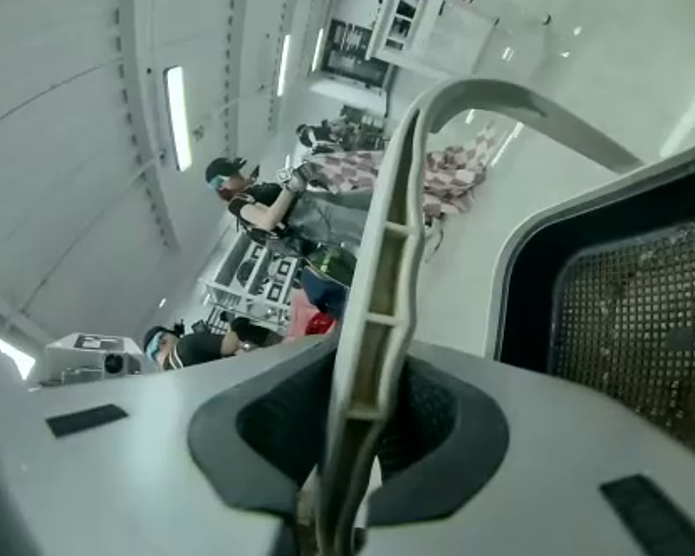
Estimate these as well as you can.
Point (257, 264) appears at a camera distance of 3.29 metres.
Measured from the camera, the closer of point (136, 241) and point (177, 118) is point (177, 118).
The camera depth at point (531, 165) is 0.85 metres.
The distance from point (177, 118) to point (487, 264) is 3.12 metres.
Along the camera's viewing axis, point (487, 264) is 1.09 metres out.
Relative to the camera, point (146, 162) sits at a depth of 2.24 metres.
The camera sees point (190, 73) at a depth of 2.32 metres.
